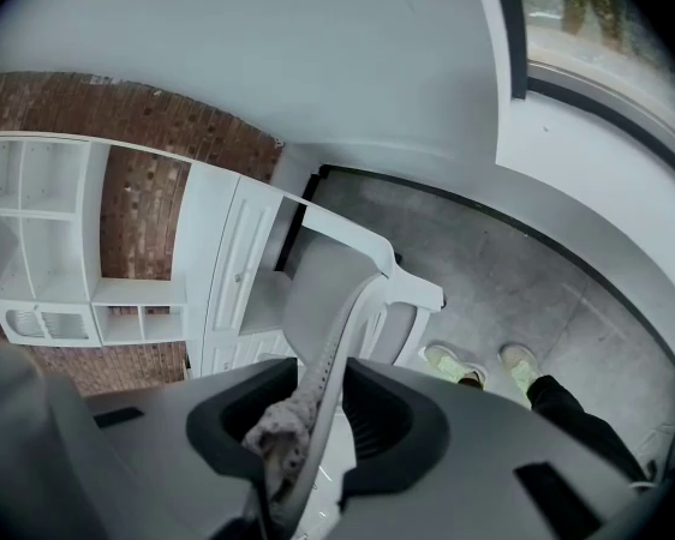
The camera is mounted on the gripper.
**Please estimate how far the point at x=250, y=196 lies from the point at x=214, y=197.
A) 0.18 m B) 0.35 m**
A)

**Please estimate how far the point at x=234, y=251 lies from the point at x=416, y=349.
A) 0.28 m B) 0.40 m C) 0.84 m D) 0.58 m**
C)

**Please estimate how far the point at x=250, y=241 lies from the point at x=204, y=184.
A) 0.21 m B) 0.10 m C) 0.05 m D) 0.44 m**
D)

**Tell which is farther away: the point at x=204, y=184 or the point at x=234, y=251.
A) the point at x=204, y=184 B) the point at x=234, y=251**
A)

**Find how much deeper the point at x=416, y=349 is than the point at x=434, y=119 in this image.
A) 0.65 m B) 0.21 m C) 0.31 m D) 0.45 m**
D)

